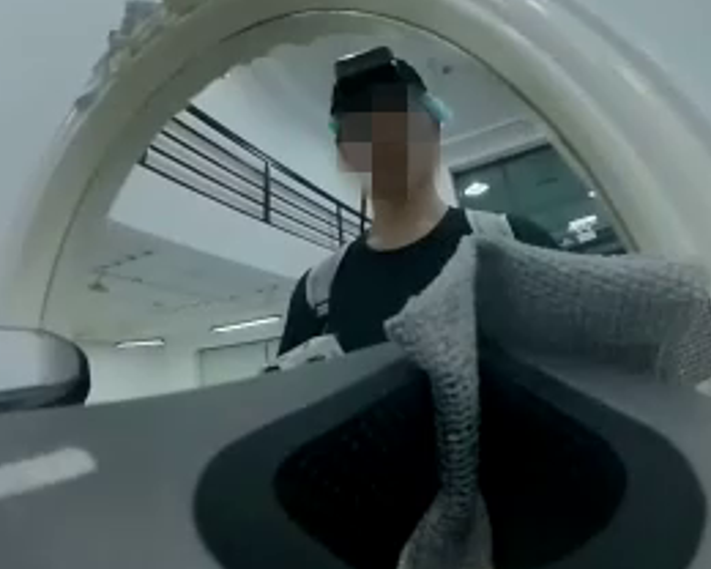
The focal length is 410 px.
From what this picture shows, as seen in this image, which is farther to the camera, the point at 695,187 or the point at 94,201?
the point at 94,201

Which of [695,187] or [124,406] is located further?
[695,187]

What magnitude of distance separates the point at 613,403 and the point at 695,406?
16mm

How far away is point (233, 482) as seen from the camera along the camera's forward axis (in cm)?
6.3

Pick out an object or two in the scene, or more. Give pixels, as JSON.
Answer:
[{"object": "grey knitted cloth", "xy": [589, 305]}]

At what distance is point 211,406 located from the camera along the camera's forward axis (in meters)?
0.08

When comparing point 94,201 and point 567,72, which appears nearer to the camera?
point 567,72

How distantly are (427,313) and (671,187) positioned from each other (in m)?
0.10

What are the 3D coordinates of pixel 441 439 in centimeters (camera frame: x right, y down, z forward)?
(2.0, 3.9, 10.5)

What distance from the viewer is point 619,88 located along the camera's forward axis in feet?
0.41

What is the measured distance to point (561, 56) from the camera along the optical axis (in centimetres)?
13.8

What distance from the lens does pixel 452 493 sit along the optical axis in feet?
0.37

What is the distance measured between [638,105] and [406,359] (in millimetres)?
125

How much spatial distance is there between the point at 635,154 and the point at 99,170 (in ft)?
1.30

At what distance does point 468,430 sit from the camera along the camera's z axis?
10.2 cm

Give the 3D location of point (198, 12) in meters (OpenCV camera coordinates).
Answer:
(-0.133, -0.195, 0.274)

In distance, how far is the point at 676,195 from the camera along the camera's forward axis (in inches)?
4.57

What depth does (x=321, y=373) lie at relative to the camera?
9.8cm
